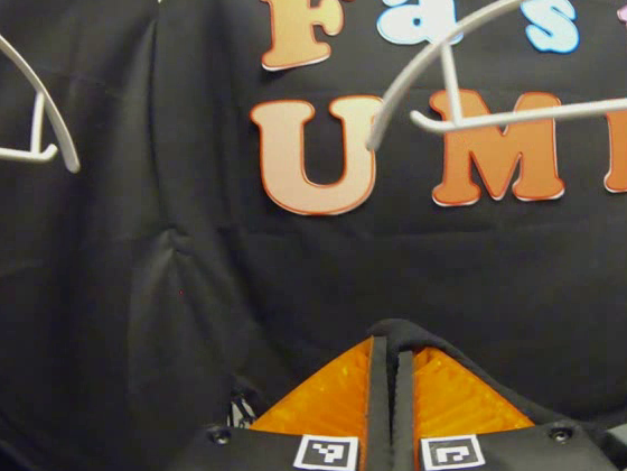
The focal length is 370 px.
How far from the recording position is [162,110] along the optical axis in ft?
2.781

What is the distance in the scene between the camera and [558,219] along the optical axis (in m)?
0.732

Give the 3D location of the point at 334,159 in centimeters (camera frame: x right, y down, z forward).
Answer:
(4.5, -19.7, 80.7)

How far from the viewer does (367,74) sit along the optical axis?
0.752m

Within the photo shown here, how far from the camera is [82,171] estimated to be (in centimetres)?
62.7

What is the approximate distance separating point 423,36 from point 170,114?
2.271 feet

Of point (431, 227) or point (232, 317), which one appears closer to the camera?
point (431, 227)

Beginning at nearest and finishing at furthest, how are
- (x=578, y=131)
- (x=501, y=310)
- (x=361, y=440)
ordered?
(x=361, y=440), (x=578, y=131), (x=501, y=310)

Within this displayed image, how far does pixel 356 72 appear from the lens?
756 mm

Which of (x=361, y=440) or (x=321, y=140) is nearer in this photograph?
(x=361, y=440)

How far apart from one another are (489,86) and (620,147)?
40.2 centimetres

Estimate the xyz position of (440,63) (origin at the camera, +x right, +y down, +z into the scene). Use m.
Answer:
(0.280, -0.443, 0.689)

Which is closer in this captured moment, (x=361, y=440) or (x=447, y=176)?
(x=361, y=440)

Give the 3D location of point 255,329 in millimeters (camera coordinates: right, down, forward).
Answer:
(-171, 302, 982)

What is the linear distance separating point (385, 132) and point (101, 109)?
667 millimetres

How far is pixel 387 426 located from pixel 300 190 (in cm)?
76.6

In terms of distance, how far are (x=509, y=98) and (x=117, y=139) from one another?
94.9 cm

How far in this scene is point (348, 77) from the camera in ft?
2.503

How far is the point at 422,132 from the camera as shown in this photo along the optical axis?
0.744m

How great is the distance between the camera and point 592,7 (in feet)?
1.894

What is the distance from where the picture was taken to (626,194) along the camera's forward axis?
66.0cm

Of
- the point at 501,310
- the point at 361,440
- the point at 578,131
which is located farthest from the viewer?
the point at 501,310

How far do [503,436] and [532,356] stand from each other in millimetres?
1020
